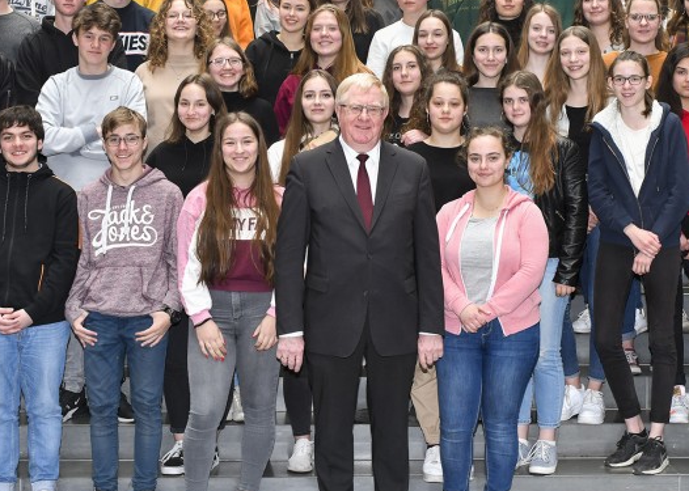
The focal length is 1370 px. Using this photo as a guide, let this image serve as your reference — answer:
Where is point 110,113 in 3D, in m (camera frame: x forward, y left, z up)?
(5.80, 0.99, 0.56)

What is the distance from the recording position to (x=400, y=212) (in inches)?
217

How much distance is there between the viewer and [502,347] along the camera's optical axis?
5.67 metres

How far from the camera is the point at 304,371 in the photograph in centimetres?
599

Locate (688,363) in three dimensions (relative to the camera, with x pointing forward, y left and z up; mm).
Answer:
(7171, -1785, -611)

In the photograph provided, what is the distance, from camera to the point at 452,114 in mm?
5998

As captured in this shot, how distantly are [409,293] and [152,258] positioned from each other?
113 centimetres

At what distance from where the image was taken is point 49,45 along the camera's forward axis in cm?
698

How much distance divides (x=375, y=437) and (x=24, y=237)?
1694 mm

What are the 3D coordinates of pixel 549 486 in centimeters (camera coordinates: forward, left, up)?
(615, -91, -107)

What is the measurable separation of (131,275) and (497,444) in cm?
169

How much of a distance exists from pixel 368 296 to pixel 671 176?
164 cm

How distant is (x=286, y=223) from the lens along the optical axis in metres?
5.51

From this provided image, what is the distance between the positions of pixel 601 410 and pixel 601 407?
0.01 m

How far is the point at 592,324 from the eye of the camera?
20.8 ft

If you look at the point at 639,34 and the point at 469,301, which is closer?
the point at 469,301

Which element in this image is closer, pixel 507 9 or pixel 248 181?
pixel 248 181

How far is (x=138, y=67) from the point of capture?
704cm

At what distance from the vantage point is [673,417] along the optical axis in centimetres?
660

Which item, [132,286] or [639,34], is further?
[639,34]

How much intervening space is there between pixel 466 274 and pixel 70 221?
1.69 metres
